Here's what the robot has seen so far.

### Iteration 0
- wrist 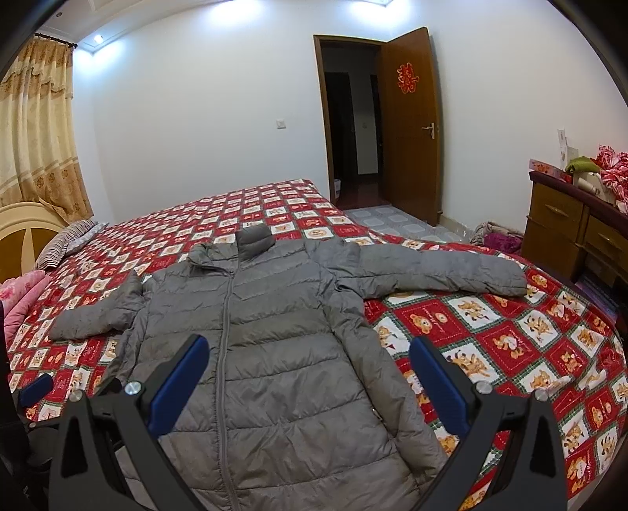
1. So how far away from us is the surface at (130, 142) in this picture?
1.61 m
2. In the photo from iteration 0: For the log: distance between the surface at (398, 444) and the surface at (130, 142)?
2.64 m

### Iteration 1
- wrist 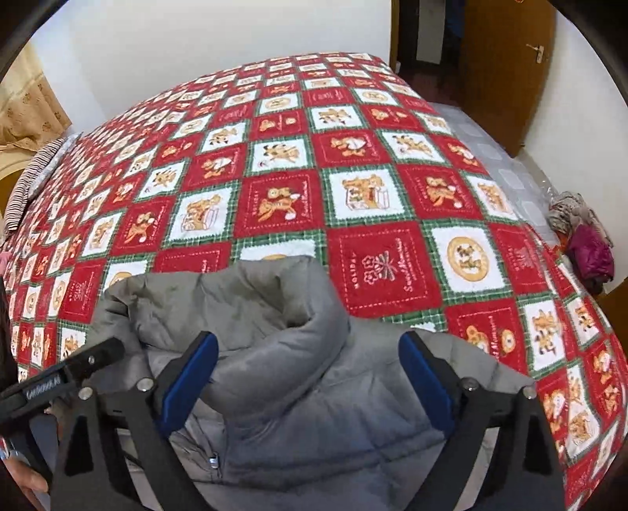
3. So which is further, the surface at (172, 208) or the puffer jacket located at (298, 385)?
the surface at (172, 208)
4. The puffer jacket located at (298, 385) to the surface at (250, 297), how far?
0.08 m
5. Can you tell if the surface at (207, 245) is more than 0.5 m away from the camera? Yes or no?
no

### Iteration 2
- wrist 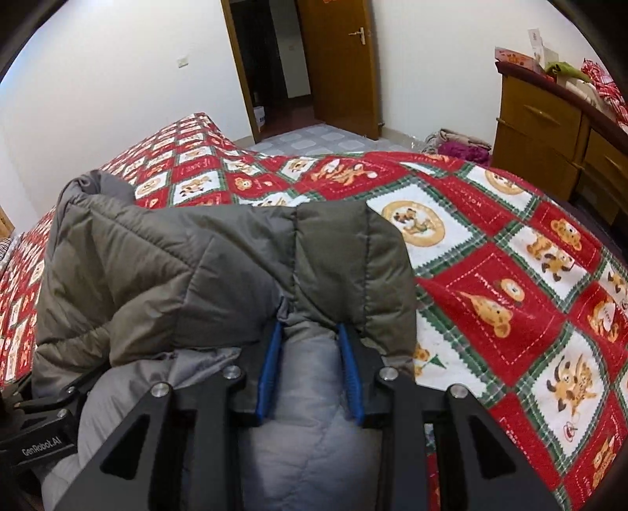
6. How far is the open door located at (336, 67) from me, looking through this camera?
1.56 m
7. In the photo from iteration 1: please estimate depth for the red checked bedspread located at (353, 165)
0.27 m
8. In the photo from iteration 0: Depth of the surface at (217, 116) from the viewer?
1.77 m
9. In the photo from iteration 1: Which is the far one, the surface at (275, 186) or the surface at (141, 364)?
the surface at (275, 186)
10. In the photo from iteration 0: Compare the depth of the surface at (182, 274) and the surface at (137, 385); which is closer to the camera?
the surface at (137, 385)
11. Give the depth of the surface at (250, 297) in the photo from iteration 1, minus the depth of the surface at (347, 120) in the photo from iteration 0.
-3.12 m
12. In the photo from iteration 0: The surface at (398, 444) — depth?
0.19 m
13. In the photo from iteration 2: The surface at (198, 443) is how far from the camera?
0.05 m
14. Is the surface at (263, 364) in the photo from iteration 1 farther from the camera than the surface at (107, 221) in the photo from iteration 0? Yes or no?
no
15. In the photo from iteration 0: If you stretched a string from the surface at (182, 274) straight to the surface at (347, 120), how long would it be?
3.80 m
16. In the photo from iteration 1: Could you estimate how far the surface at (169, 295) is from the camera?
0.18 m
